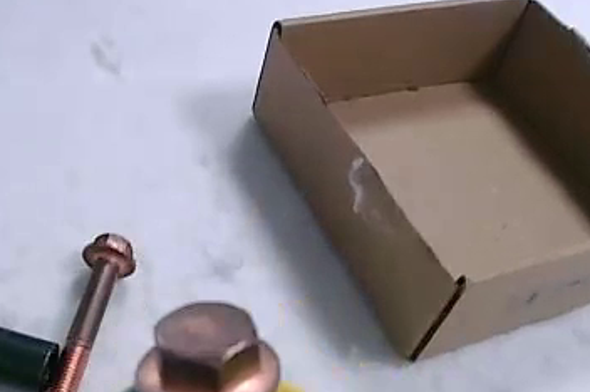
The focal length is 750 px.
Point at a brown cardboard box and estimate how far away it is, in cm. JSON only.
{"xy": [495, 190], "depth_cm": 35.9}
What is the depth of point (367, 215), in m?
0.289
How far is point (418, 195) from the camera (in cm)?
34.8
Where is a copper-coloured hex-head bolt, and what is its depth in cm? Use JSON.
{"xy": [208, 369], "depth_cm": 11.2}
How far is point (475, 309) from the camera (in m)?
0.273
